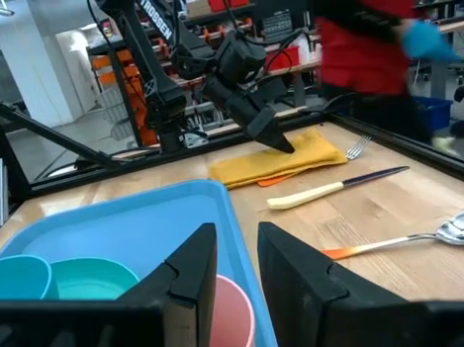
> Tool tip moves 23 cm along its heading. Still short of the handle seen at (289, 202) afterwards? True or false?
true
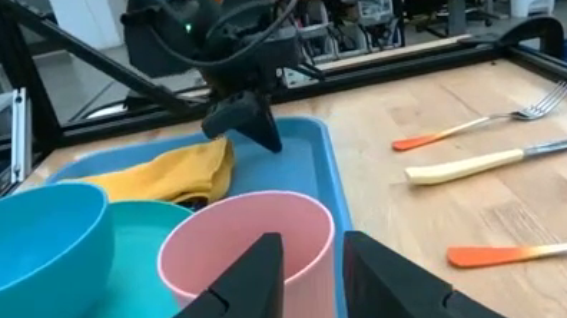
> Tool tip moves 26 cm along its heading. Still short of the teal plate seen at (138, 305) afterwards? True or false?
false
